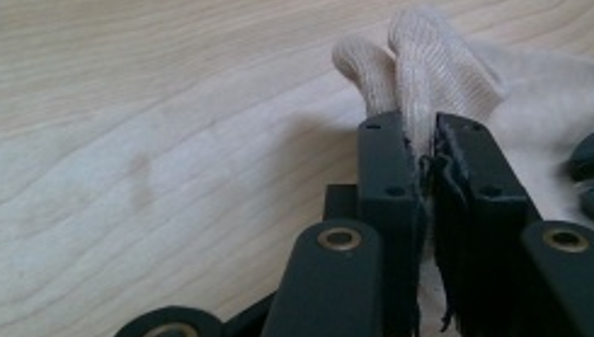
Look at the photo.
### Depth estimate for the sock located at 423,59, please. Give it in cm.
13.2 cm or so.

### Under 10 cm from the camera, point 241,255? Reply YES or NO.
NO

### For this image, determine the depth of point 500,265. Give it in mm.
It's about 77 mm away.

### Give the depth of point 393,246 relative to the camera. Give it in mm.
Roughly 79 mm from the viewpoint.

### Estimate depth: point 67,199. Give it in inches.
Depth: 5.7 in.

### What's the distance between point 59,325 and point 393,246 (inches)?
Somewhere around 3.7 in.

